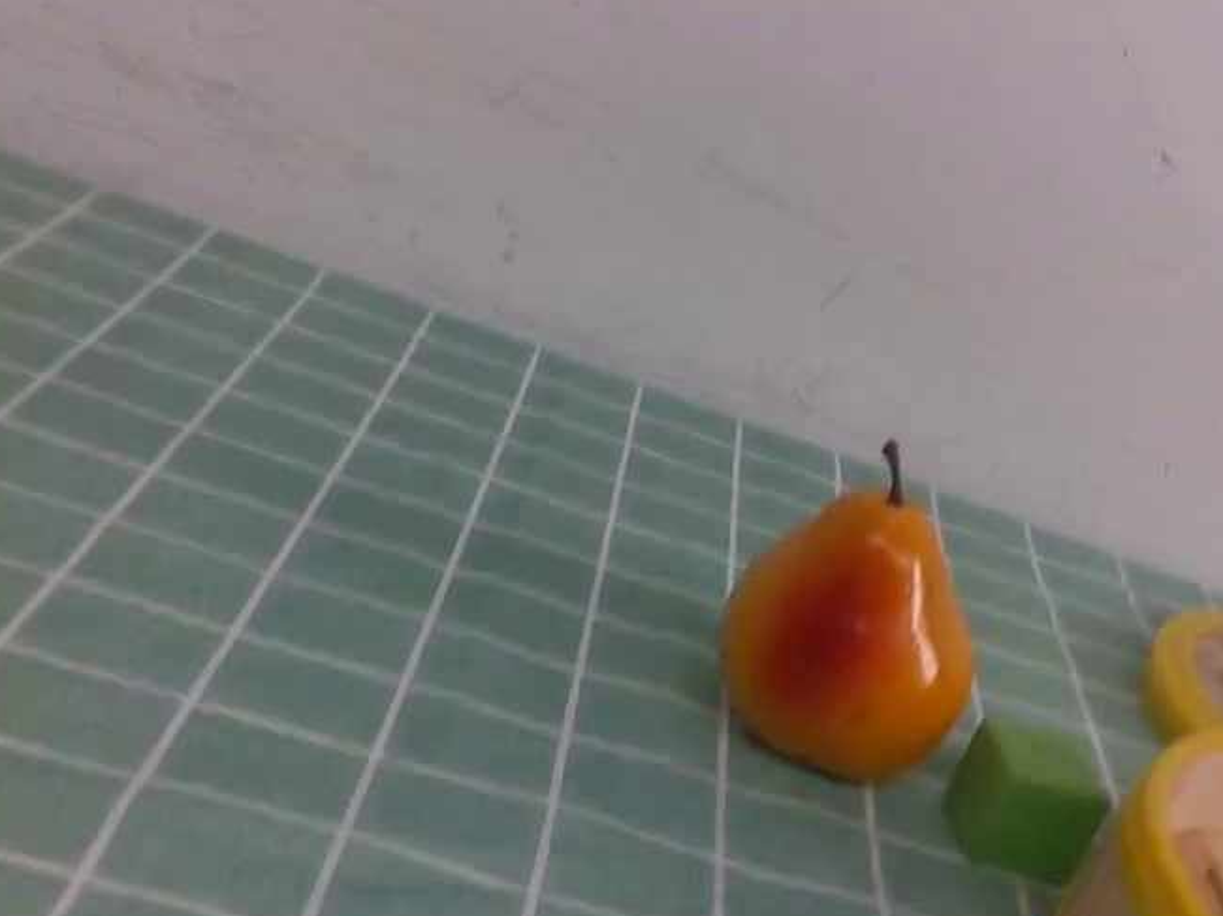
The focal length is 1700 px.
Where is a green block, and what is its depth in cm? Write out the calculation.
Position in the image: (1024, 798)
Edge pixels: (1006, 869), (1048, 730)
Apparent span = √((1048 − 1006)² + (869 − 730)²) = 145 px
True span ≈ 4.5 cm
Depth = focal length × true span ÷ apparent span = 1700 × 4.5 ÷ 145 = 52.8 cm
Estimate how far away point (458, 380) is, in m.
0.69
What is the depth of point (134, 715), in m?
0.42
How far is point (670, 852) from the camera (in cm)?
45.2
